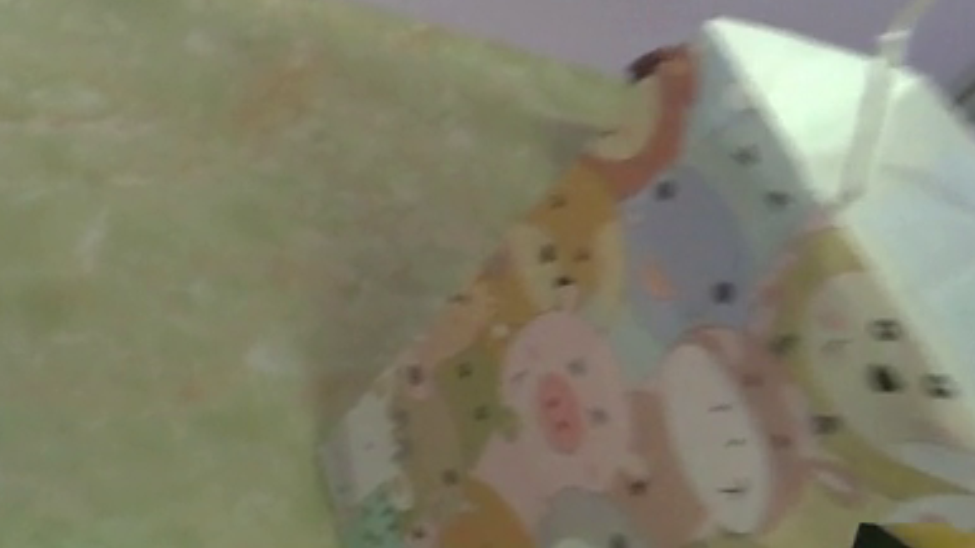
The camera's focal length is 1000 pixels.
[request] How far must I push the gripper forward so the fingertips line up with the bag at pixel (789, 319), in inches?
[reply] Something like 5.4 inches.
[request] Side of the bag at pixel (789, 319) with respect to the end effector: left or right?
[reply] Right, no doubt.
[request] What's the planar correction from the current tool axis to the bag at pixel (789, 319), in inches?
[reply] You'd move 4.2 inches to the right and 3.0 inches down.
